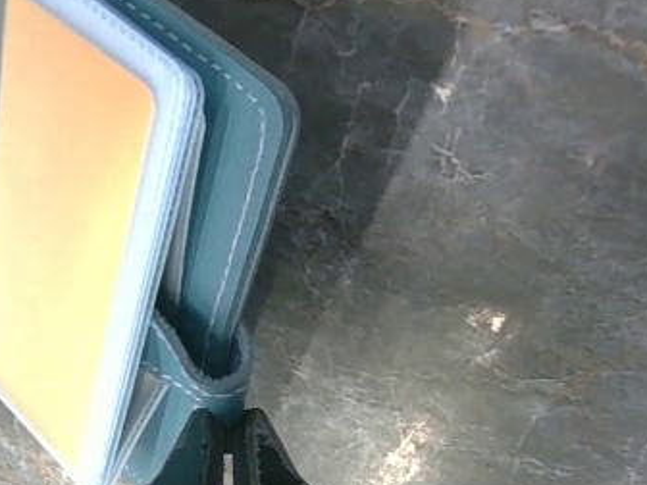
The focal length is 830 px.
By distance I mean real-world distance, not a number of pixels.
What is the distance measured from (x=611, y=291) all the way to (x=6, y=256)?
0.103m

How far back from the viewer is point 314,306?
16.3 centimetres

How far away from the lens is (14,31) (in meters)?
0.118

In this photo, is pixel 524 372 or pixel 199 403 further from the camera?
pixel 524 372

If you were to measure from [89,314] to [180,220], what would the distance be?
0.032 meters

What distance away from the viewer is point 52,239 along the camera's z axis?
13.0 centimetres

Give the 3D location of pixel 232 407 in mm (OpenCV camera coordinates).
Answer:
(-15, 26, 131)

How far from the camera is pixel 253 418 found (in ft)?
0.438

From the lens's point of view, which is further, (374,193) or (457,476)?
(457,476)

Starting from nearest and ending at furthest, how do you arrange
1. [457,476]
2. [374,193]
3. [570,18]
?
[570,18] < [374,193] < [457,476]

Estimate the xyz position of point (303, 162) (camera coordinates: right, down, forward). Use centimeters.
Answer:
(-0.4, -1.4, 15.0)

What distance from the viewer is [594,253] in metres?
0.141

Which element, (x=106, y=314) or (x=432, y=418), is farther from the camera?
(x=432, y=418)

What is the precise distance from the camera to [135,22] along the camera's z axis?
0.105 meters

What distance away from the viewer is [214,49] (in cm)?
10.2

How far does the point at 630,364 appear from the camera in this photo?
0.147 metres

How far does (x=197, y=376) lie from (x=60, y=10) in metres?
0.056

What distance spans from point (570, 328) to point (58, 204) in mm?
89

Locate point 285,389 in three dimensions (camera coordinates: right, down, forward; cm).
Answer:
(-0.8, 3.1, 17.4)

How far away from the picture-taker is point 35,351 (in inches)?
5.89

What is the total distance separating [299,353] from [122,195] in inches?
2.63

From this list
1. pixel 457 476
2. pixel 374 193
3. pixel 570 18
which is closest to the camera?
pixel 570 18

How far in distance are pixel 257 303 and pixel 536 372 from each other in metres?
0.055
